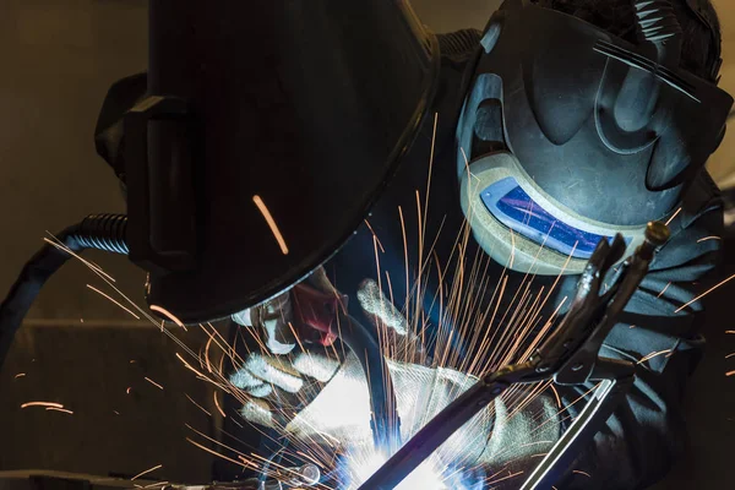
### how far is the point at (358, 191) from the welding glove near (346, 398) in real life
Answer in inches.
15.5 inches.

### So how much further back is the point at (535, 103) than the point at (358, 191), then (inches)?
9.4 inches.

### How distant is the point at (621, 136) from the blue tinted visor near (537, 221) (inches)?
4.6 inches.

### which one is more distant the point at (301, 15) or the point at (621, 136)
The point at (621, 136).

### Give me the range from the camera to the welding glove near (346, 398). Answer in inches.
37.1 inches.

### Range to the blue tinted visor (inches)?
34.9 inches.

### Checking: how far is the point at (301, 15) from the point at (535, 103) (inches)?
11.7 inches.

